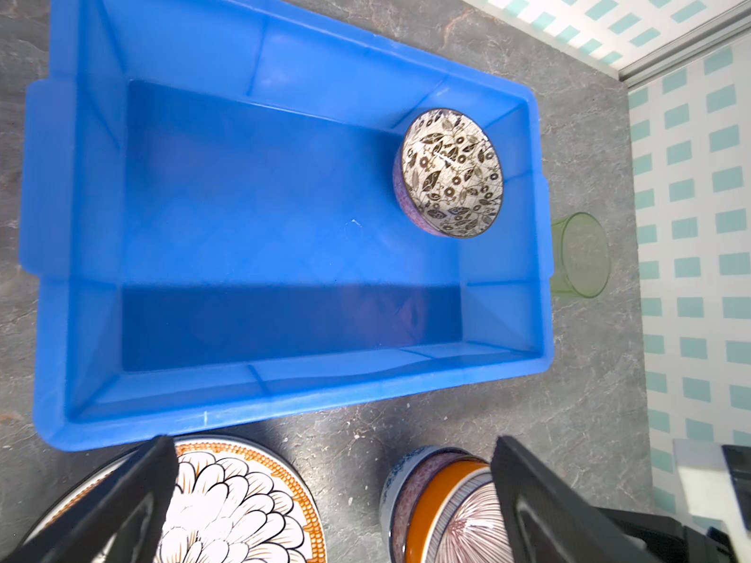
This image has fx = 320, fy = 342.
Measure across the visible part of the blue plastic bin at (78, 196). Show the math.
True span ≈ 37.8 cm
Edges: (20, 228), (547, 189)
Apparent span = √((547 − 20)² + (228 − 189)²) = 528 px
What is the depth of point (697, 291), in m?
0.504
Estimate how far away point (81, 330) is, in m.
0.165
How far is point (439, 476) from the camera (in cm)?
24.9
